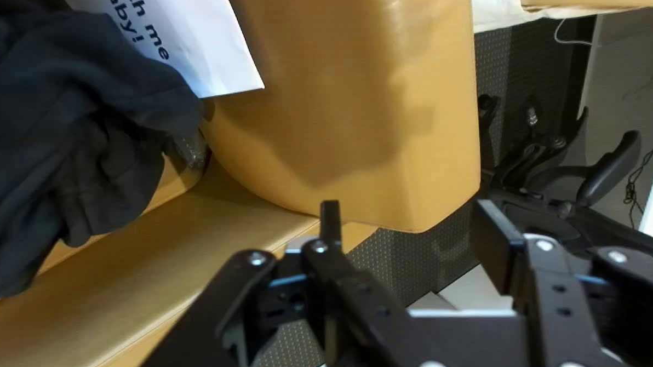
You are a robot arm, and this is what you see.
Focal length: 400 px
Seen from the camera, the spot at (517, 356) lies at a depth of 8.3 centimetres.
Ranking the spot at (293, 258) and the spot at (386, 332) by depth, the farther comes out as the spot at (293, 258).
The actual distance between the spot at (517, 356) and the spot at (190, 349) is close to 6.8 centimetres.
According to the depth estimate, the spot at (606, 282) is 11.1 centimetres from the camera.
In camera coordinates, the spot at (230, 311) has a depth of 9.6 centimetres.
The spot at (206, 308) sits 9.7 centimetres from the camera.
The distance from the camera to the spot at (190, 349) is 8.4 centimetres.
